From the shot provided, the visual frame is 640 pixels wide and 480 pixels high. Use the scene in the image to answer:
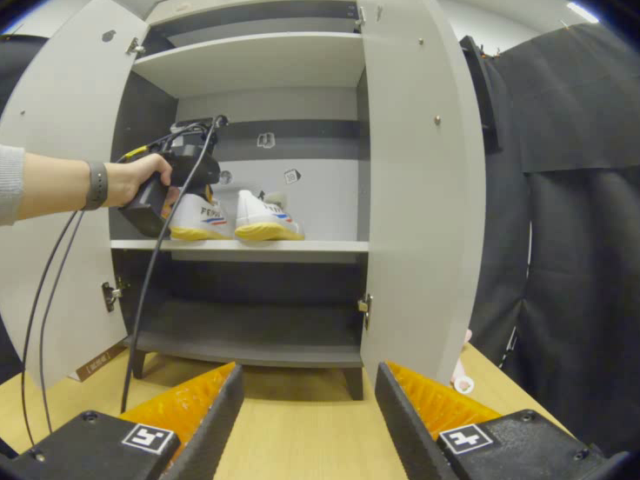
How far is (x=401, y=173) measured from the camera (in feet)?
0.847

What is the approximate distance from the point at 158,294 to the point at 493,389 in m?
0.838

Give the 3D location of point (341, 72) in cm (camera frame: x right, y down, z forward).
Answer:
(5.5, -44.8, 54.3)

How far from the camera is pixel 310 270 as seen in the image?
0.666 metres

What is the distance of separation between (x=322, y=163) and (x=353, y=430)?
2.091 ft

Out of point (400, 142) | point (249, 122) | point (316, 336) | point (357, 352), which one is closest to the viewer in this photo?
point (400, 142)

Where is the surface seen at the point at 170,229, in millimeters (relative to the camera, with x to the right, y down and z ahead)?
(-228, -23, 386)

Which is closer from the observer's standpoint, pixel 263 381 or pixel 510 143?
pixel 263 381

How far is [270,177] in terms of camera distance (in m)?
0.659

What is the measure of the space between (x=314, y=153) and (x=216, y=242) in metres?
0.373

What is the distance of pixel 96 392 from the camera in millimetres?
334

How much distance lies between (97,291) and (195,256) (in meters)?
0.312

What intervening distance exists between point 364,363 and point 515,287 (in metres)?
0.942

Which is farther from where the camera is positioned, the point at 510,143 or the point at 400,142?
the point at 510,143

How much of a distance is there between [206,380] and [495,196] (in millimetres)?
1128

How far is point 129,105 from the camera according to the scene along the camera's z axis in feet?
1.353

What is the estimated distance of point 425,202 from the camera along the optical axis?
0.657ft

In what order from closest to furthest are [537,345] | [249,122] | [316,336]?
1. [316,336]
2. [249,122]
3. [537,345]

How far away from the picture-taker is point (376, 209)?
366 mm

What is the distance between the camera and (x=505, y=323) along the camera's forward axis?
96.9cm

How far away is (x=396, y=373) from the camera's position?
0.408ft

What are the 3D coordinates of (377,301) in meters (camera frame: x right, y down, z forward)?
(0.074, 0.087, 0.339)

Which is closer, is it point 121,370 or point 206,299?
point 121,370
